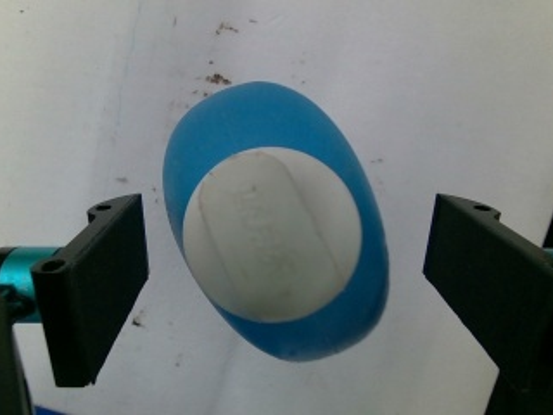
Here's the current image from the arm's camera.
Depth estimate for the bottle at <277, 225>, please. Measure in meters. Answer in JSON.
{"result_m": 0.057}

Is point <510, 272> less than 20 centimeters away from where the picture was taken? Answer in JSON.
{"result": true}

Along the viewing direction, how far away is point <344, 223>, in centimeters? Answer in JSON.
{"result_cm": 6.5}

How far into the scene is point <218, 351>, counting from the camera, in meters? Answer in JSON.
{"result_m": 0.266}

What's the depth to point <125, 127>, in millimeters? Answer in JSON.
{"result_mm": 249}

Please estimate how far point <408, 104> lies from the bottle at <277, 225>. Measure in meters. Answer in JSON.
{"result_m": 0.223}

